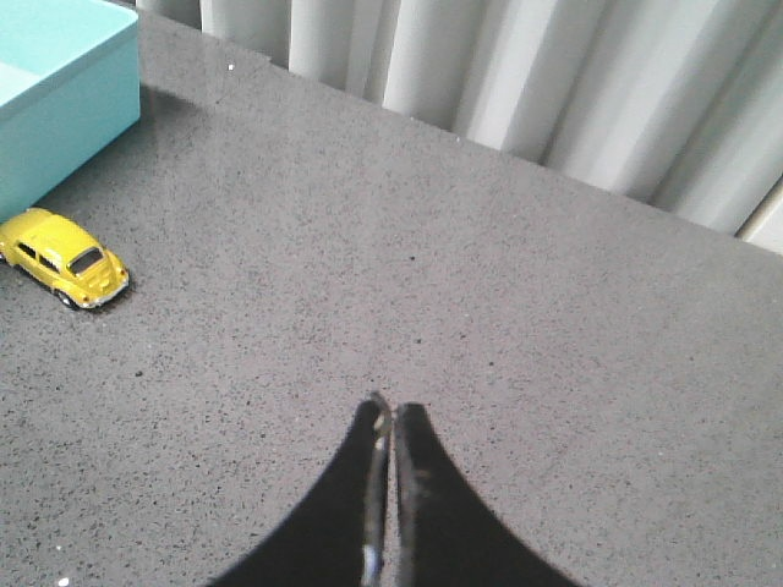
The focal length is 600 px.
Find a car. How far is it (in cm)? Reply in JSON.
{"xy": [64, 257], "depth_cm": 42.5}
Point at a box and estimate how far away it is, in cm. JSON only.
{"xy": [61, 91], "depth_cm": 46.9}
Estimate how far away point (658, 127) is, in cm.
59.4
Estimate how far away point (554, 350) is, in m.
0.487
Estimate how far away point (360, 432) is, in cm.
9.7
